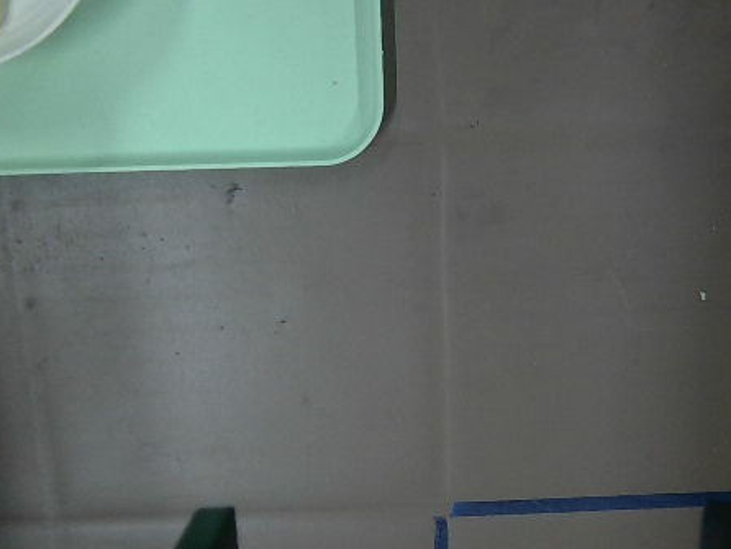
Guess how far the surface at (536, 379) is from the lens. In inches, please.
Roughly 18.3in
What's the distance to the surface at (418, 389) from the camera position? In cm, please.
Roughly 46.8cm
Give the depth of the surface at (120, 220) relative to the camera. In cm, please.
Roughly 44.8cm
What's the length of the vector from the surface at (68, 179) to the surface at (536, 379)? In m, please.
Roughly 0.301m
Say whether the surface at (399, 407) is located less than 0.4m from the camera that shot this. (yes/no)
No
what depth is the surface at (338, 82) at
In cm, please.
Roughly 42.3cm
